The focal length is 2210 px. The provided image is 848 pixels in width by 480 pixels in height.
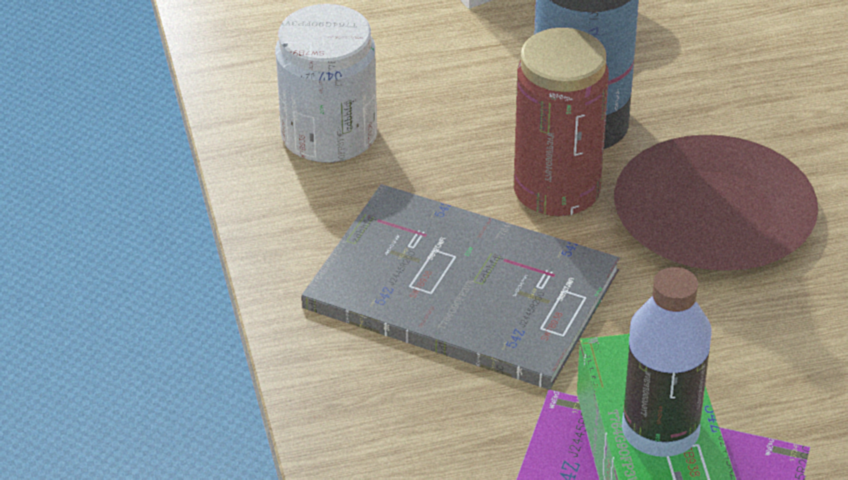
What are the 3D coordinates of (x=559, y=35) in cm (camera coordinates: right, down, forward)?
(11.2, -16.9, 183.2)

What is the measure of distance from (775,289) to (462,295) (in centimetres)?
26.1

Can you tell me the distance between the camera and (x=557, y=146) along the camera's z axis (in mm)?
1836

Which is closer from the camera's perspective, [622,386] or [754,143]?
[622,386]

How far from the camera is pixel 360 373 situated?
5.782ft

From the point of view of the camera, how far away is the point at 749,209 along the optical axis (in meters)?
1.897

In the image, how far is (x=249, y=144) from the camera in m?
1.968

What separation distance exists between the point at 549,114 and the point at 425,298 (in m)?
0.182

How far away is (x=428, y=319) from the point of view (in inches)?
70.30

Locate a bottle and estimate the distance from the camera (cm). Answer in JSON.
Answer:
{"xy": [667, 367], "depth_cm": 151.1}

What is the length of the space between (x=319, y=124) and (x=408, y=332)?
23.3cm

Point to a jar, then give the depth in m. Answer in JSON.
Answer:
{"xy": [326, 83], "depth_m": 1.881}

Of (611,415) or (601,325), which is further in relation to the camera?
(601,325)

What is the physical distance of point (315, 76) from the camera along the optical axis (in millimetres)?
1879

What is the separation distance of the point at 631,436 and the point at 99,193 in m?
1.650

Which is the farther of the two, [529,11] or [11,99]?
[11,99]

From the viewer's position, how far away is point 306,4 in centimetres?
211.8

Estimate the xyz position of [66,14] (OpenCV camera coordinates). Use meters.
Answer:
(-0.549, -0.347, 3.400)

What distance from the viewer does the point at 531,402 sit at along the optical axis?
173.9cm
